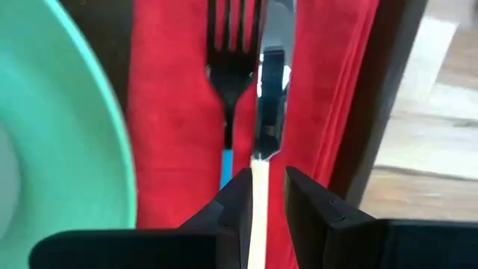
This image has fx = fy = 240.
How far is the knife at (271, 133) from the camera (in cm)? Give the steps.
True span ≈ 1.5 cm
Edge pixels: (255, 132), (282, 135)
Span in the image = √((282 − 255)² + (135 − 132)²) = 27 px
Distance from the camera = focal length × true span ÷ span in the image = 240 × 1.5 ÷ 27 = 13.3 cm
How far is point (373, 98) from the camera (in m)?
0.130
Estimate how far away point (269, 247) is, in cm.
15.8
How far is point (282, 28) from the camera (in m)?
0.123
